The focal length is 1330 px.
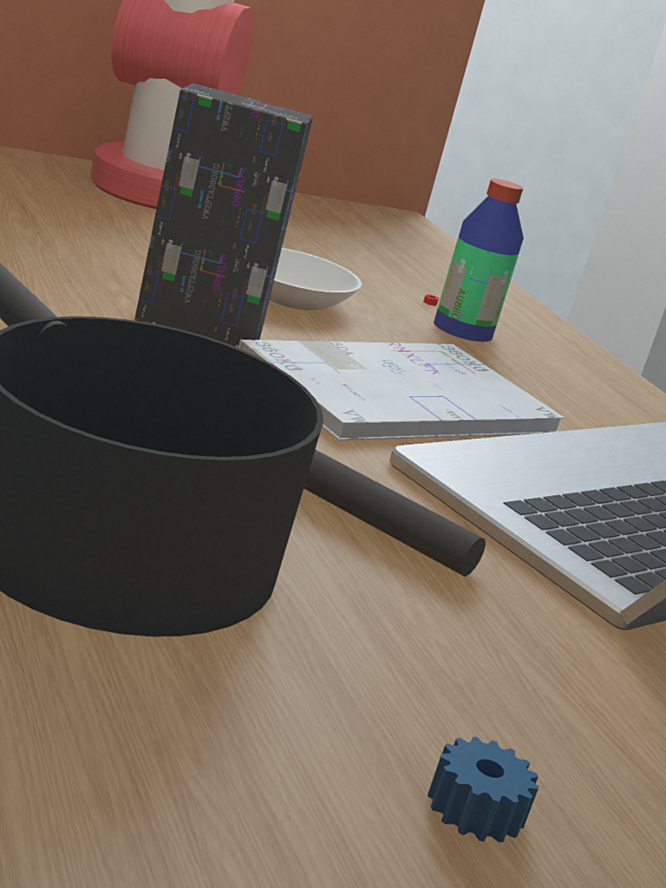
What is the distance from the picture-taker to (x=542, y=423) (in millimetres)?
1006

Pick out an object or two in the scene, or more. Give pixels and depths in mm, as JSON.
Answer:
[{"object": "book", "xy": [406, 390], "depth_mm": 982}, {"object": "box", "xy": [222, 214], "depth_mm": 973}]

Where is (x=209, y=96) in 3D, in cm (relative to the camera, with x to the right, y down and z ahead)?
(-8.8, -24.7, 94.4)

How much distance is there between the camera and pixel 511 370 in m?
1.135

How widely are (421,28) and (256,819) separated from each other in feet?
3.903

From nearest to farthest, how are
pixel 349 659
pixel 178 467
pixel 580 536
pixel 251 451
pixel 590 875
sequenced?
pixel 590 875, pixel 178 467, pixel 349 659, pixel 251 451, pixel 580 536

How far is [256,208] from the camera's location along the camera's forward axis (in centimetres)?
96.8

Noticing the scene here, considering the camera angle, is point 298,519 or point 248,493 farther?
point 298,519

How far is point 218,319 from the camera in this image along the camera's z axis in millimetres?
1002

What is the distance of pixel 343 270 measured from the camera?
119.2 cm

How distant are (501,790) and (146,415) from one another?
0.312 m

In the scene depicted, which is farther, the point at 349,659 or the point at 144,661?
the point at 349,659

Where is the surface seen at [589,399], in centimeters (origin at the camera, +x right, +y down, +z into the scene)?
(21.5, -3.8, 111.6)

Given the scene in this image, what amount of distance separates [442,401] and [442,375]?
59 millimetres

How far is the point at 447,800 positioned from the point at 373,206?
113.0 cm

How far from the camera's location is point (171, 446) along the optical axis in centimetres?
75.5

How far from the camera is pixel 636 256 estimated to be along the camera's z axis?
193.6 centimetres

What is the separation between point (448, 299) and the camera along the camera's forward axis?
118.4 centimetres
